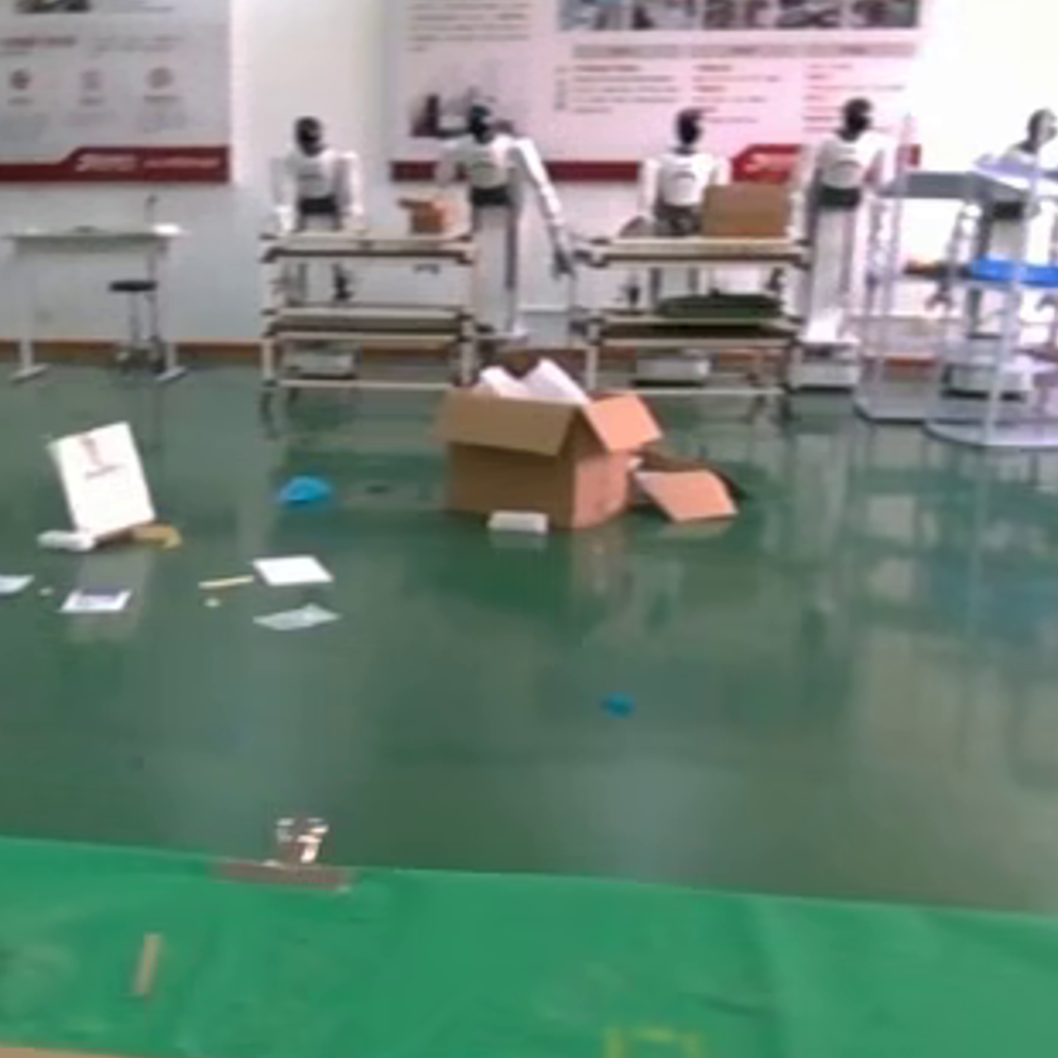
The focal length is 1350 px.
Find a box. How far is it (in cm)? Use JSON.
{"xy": [518, 453], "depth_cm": 424.9}
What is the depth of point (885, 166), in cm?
651.7
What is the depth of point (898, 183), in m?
6.388
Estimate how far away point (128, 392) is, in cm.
671.2
